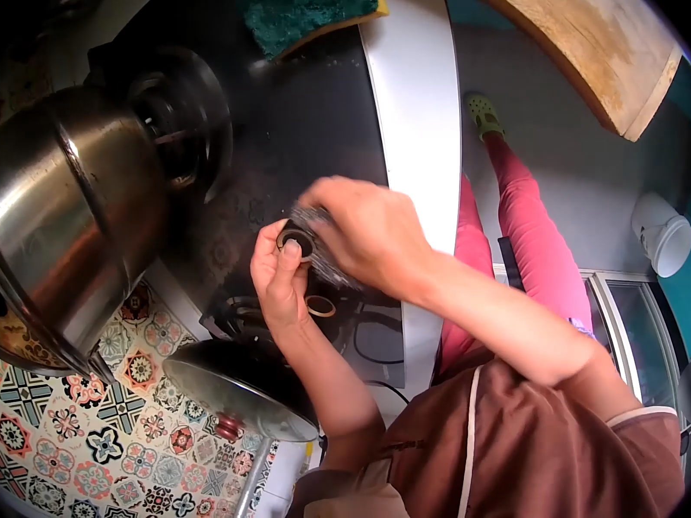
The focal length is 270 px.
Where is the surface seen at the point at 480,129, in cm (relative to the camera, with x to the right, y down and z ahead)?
(45.1, -43.9, 73.5)

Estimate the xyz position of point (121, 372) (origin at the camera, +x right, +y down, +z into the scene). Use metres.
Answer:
(-0.434, 0.212, 0.340)

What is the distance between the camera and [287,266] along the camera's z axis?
257 millimetres

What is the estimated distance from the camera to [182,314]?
1.726 ft

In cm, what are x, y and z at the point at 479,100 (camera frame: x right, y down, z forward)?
(44.7, -53.6, 68.8)

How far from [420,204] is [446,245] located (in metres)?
0.05

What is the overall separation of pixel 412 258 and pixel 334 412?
0.23m

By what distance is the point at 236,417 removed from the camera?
0.37 meters

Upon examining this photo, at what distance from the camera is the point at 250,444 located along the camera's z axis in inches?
27.03

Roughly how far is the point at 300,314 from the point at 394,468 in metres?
0.20

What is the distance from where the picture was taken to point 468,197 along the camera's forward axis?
781mm

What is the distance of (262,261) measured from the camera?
0.28 meters

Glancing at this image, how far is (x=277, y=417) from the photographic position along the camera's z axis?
65.6 cm

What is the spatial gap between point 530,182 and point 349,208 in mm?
570

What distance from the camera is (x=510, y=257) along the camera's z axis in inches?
15.58

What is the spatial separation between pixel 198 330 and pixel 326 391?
1.334 feet

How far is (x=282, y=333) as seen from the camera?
295 millimetres

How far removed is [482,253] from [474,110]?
0.50 metres
